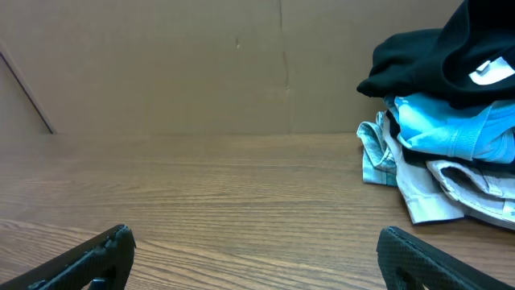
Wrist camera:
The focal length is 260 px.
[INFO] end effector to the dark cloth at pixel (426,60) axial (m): 0.241
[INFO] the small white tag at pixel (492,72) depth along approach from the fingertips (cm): 20.9
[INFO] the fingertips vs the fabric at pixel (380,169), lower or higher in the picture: lower
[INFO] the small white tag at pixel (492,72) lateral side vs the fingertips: right
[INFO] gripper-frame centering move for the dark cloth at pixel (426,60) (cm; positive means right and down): (19.6, -3.5)
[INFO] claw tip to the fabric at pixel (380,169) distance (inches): 14.0
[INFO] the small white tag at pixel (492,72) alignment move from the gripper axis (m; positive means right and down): (0.249, -0.027)
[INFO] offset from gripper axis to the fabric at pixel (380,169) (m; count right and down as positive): (0.188, 0.129)
